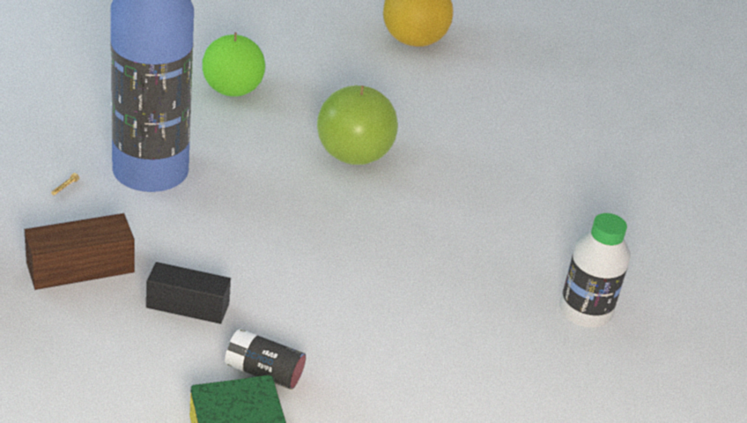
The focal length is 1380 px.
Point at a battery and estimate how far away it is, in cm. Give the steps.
Position in the image: (265, 359)
Endpoints: (229, 345), (301, 373)
Size in pixels = sqrt((301 - 229)**2 + (373 - 345)**2) = 77 px
Real size ~ 6.5 cm
Depth = focal length * real size / size in pixels = 1380 * 6.5 / 77 = 116.5 cm
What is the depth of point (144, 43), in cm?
124.7
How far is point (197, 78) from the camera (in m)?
1.514
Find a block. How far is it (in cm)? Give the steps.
Position in the image: (188, 293)
Endpoints: (146, 283), (229, 301)
Size in pixels = sqrt((229 - 146)**2 + (301 - 283)**2) = 85 px
Real size ~ 7.4 cm
Depth = focal length * real size / size in pixels = 1380 * 7.4 / 85 = 120.1 cm
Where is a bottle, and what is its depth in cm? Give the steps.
Position in the image: (596, 272)
Endpoints: (570, 262), (624, 277)
Size in pixels = sqrt((624 - 570)**2 + (277 - 262)**2) = 56 px
Real size ~ 5.0 cm
Depth = focal length * real size / size in pixels = 1380 * 5.0 / 56 = 123.2 cm
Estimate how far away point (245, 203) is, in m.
1.359
